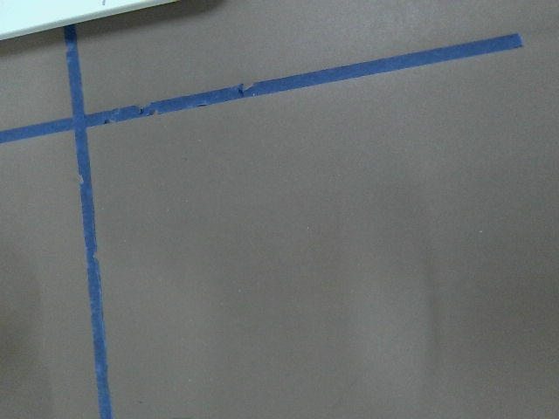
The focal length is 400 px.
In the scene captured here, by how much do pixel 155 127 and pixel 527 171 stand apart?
0.27m

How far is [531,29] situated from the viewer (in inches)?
10.80

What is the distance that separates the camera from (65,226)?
31.0 cm

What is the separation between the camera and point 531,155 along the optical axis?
27.0cm

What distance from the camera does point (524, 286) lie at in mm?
266

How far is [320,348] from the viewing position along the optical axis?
0.28 m

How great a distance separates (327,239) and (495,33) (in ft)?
0.60

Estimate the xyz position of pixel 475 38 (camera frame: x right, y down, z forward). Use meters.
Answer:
(0.135, -0.117, 0.279)

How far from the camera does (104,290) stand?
0.995ft

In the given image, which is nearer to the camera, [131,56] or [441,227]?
[441,227]

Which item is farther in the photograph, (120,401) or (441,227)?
(120,401)

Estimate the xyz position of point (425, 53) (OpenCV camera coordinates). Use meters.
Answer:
(0.102, -0.108, 0.283)

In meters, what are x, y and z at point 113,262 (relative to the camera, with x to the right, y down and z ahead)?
(-0.125, 0.041, 0.304)

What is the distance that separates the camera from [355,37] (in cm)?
29.0

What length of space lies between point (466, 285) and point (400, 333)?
0.06 meters

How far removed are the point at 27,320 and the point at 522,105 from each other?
393 mm

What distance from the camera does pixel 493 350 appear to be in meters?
0.27

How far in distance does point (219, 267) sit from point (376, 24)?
208mm

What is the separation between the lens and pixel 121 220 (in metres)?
0.30

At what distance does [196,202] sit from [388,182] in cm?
13.8

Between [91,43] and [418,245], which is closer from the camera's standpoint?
[418,245]
